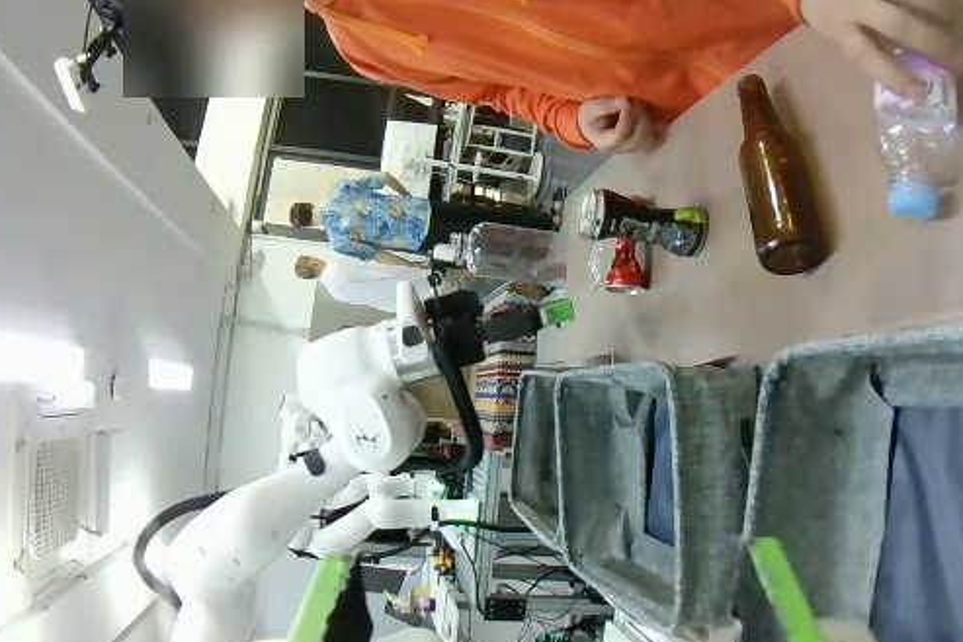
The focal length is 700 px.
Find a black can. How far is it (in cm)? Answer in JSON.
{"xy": [612, 215], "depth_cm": 68.4}
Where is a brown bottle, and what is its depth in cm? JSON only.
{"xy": [792, 240], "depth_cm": 50.2}
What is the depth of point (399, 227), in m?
4.231
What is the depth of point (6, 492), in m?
2.169
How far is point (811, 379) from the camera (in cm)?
42.5
